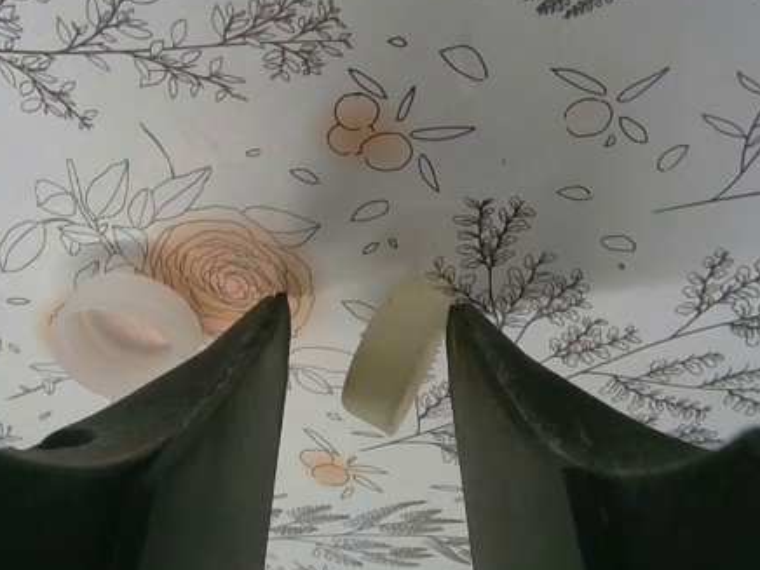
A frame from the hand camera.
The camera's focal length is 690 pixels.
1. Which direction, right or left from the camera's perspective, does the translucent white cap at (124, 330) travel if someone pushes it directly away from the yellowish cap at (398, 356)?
Left.
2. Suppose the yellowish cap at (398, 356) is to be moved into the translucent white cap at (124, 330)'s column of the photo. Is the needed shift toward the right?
No.
